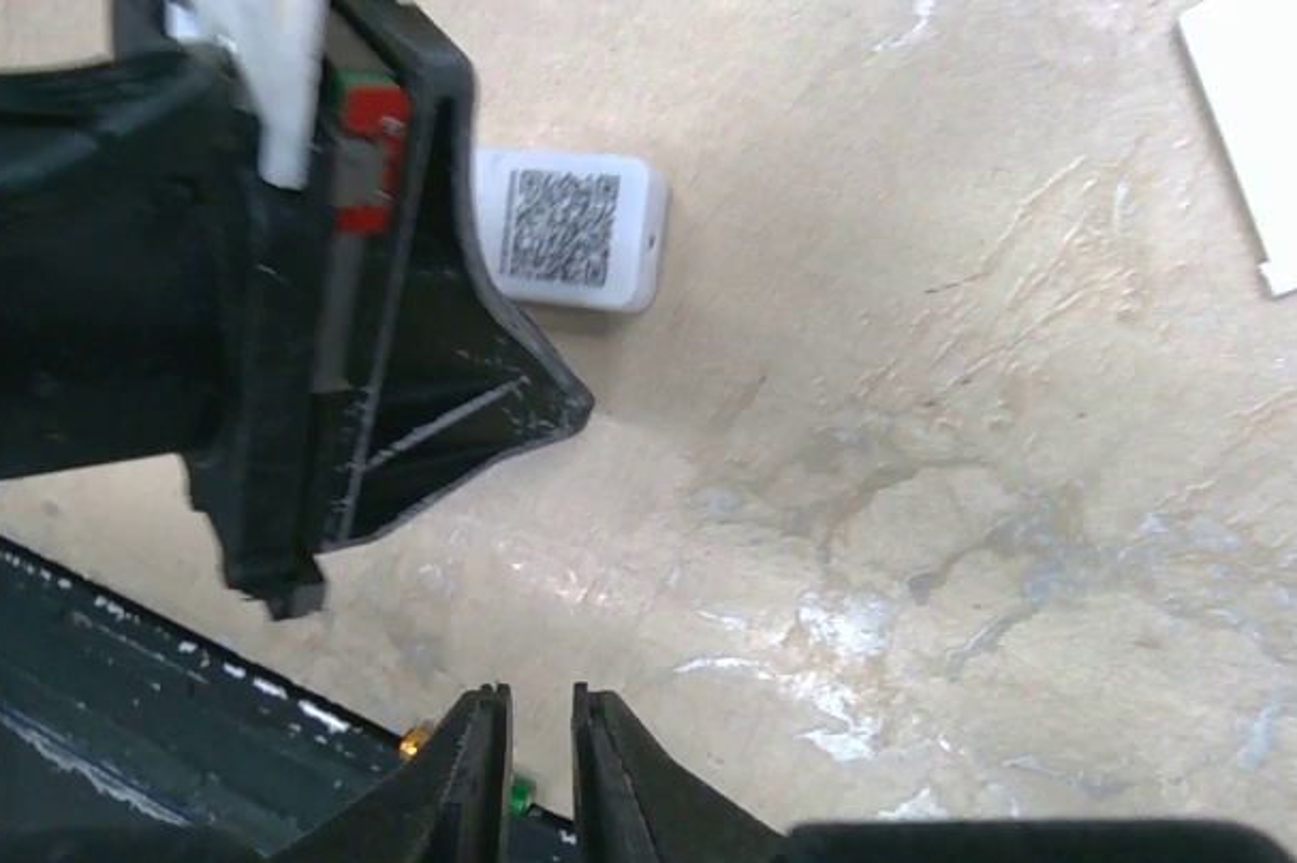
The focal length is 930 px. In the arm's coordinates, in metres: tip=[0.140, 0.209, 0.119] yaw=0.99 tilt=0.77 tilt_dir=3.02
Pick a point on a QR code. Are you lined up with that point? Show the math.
QR code: pixel (565, 204)
Spot straight below the gripper: (703, 573)
Error right in the image ≈ -0.030 m
Error up in the image ≈ 0.091 m
Image right, in the arm's axes = (cos(yaw), sin(yaw)) = (cos(0.99), sin(0.99)) = (0.549, 0.836)
Image up, in the arm's axes = (-sin(yaw), cos(yaw)) = (-0.836, 0.549)
Move = error right · image right + error up · image up = -0.030 · (0.549, 0.836) + 0.091 · (-0.836, 0.549) = (-0.093, 0.025) m
New position = tip + move = (0.140, 0.209) + (-0.093, 0.025) = (0.047, 0.234) m
Distance to move = √((-0.093)² + 0.025²) = 0.096 m
Lined up (within 0.02 m)? 0.096 ≥ 0.02, so no
